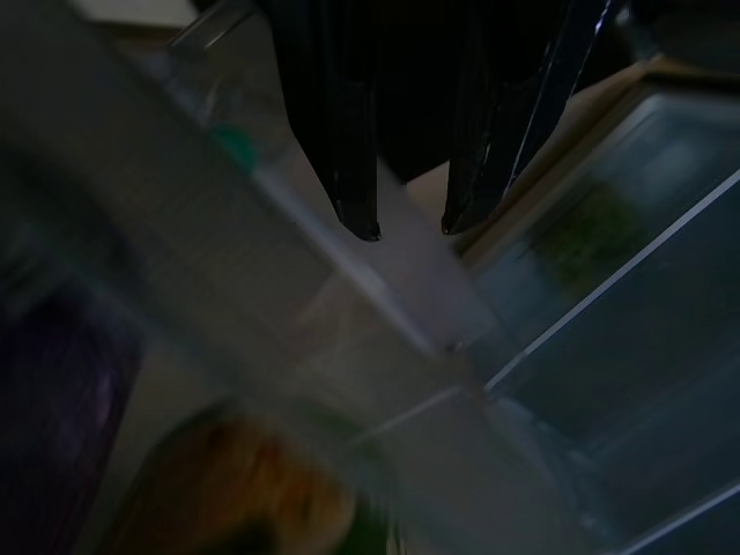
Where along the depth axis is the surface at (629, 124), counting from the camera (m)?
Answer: Around 0.673m.
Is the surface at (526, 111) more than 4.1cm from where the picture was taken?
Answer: yep
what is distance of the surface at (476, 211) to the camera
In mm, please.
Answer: Around 92mm.
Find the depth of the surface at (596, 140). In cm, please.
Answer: 69.9cm.
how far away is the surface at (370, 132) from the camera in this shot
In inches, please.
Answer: The depth is 3.1in.
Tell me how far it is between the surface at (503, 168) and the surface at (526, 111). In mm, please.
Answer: The distance is about 12mm.
